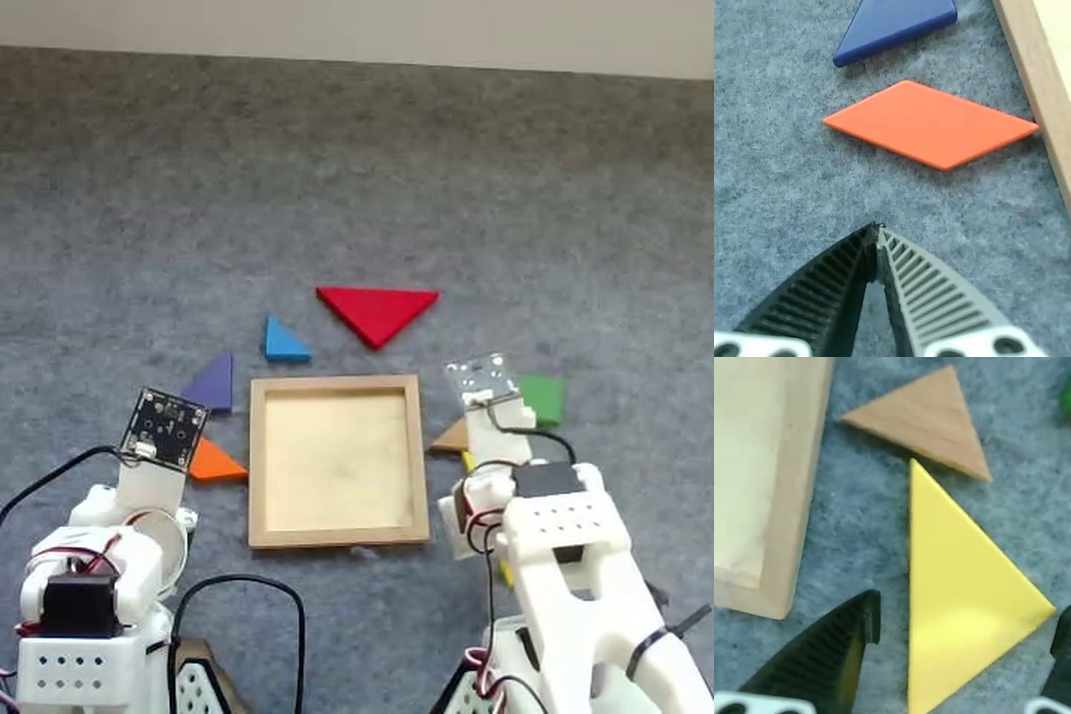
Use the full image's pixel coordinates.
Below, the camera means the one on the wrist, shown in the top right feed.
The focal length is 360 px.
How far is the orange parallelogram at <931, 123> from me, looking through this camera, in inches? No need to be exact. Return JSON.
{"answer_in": 5}
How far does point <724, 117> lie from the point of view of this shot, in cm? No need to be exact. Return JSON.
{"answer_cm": 14}
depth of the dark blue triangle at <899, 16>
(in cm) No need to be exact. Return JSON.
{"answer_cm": 13}
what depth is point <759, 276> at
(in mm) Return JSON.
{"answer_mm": 140}
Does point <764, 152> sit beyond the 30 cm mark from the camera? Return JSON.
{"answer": false}
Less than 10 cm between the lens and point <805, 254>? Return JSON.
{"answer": false}
